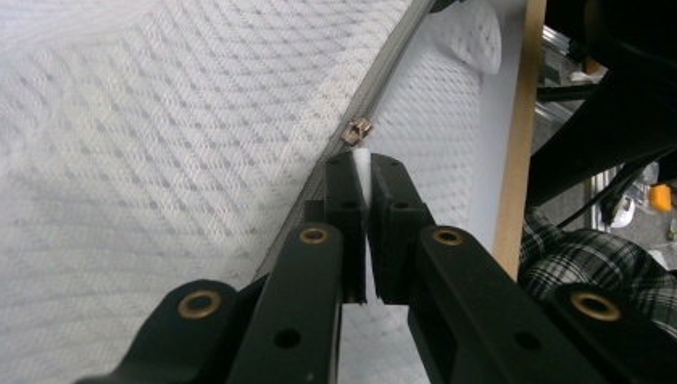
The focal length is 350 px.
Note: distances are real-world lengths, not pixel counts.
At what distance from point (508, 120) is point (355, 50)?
0.363 feet

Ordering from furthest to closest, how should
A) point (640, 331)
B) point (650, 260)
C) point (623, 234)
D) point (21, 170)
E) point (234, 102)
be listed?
1. point (623, 234)
2. point (650, 260)
3. point (234, 102)
4. point (21, 170)
5. point (640, 331)

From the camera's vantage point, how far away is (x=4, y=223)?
0.11 meters

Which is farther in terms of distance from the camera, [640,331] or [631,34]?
[631,34]

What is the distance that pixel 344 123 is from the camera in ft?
0.51

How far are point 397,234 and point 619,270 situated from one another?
285mm

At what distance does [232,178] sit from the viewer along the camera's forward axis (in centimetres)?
13.8

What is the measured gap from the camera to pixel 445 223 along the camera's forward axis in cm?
17.0

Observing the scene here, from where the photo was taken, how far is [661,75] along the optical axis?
0.25m

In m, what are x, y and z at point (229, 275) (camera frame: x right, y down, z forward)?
(-0.039, 0.029, 0.124)

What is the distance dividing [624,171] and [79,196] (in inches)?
53.22

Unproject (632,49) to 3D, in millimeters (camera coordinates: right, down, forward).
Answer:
(206, -100, 245)

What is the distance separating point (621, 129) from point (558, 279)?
176 mm

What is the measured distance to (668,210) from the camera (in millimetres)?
1281

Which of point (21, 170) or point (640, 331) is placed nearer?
point (640, 331)

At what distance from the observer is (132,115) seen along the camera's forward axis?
133 mm

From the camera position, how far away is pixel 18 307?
0.11 meters

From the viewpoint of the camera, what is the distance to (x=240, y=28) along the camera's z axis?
0.16 meters

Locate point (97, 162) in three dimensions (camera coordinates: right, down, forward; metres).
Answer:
(-0.087, -0.011, 0.125)

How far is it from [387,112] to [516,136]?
92 millimetres

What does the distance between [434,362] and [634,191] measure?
1.59 metres

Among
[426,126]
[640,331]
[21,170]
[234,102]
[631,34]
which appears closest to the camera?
[640,331]

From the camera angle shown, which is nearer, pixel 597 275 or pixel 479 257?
pixel 479 257
